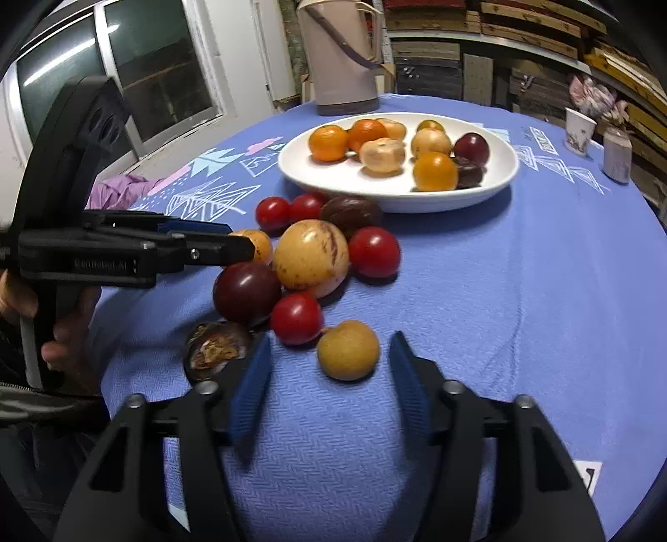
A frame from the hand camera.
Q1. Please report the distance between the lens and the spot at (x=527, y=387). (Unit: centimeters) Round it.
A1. Its depth is about 9 cm.

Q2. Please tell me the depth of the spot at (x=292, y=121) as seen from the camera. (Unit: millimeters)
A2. I'd estimate 531 mm.

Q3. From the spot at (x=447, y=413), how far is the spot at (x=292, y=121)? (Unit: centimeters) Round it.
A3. Around 63 cm.

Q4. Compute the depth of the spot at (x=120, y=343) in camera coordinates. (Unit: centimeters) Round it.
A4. I'd estimate 15 cm.

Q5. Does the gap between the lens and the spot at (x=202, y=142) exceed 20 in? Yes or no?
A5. Yes.

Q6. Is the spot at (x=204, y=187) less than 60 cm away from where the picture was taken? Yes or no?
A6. Yes.

